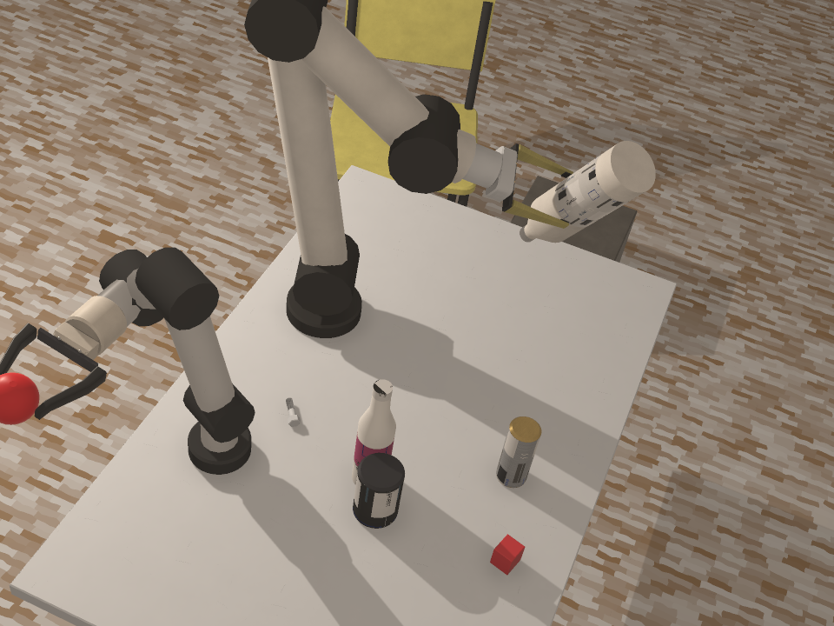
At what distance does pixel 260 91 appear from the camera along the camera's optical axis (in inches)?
157.13

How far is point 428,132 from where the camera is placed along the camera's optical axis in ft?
5.339

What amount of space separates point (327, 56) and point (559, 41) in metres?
3.118

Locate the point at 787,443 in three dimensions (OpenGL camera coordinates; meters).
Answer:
(1.073, -0.378, -3.082)

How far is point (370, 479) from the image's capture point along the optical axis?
1.642 m

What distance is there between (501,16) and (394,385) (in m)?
3.051

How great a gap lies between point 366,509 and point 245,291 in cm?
167.6

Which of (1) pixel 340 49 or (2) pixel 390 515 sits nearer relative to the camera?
(1) pixel 340 49

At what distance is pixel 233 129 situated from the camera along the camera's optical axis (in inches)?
149.87

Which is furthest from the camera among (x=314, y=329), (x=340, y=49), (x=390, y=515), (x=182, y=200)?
(x=182, y=200)

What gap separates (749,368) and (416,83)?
1722 millimetres

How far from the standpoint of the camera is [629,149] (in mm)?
1681

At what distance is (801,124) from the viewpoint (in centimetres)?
428.2

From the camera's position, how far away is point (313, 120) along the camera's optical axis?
168.1 centimetres

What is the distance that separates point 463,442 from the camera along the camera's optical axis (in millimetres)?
1855

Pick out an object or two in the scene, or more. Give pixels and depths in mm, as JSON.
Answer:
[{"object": "bolt", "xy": [293, 416], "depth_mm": 1825}, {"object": "block", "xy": [507, 554], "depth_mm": 1658}]

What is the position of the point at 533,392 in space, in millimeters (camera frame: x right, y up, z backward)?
(215, -146, -1955)

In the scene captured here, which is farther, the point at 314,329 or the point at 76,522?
the point at 314,329
